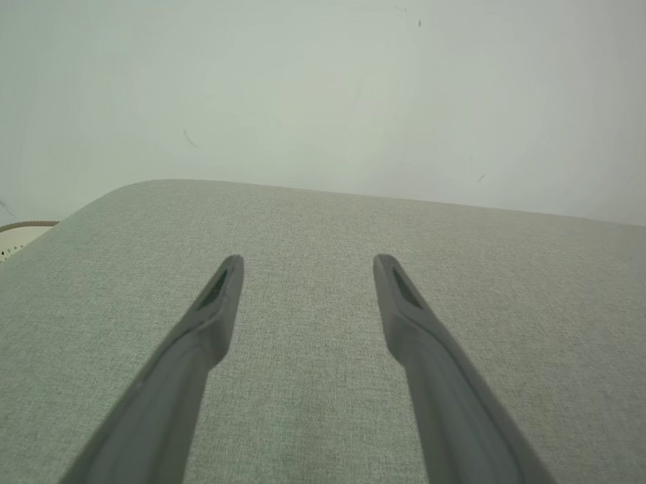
How far off is the point at 180,185 from whoever took this picture in mm? Use a full sentence.
Answer: Relative to the camera, the point at 180,185 sits at a depth of 450 millimetres.
How far into the scene is the point at 246,370, counting from the camera in mm? Use a full sentence.
Answer: The camera's distance to the point at 246,370 comes out to 196 millimetres.
Does the point at 371,134 appear closer to the camera than the point at 272,383 in this picture? (yes/no)
Answer: No
What's the z-distance of the point at 184,333 from the camera in mm? Use a full sentence.
Answer: From the lens, the point at 184,333 is about 74 millimetres away.
